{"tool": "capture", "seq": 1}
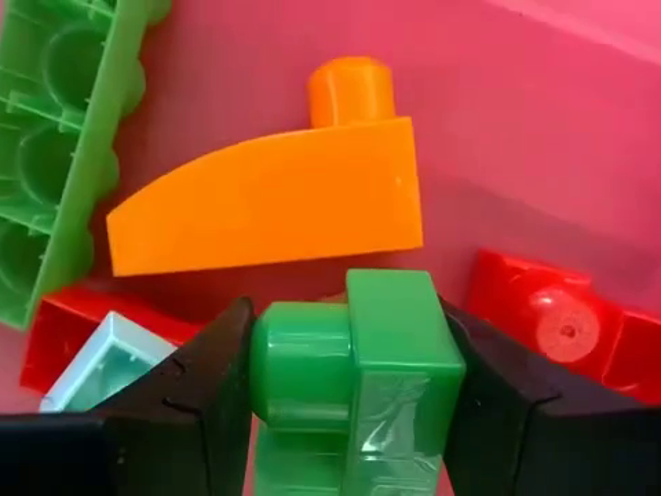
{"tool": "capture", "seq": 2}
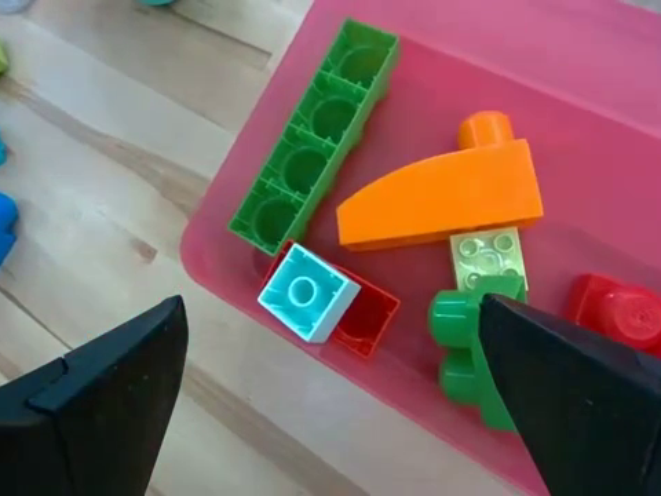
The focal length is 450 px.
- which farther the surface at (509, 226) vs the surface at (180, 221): surface at (180, 221)
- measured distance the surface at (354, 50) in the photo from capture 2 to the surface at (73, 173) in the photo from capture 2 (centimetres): 20.7
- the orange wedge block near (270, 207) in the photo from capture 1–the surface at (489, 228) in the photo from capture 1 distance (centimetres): 8.5
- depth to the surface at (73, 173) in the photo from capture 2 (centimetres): 29.7
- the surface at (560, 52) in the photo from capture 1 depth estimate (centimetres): 16.0
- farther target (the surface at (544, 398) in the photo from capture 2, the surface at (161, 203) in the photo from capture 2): surface at (161, 203) in the photo from capture 2
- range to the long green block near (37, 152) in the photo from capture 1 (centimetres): 13.8
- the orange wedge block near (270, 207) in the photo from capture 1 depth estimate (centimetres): 13.1
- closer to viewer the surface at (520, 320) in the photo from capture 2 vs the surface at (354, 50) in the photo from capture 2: surface at (520, 320) in the photo from capture 2
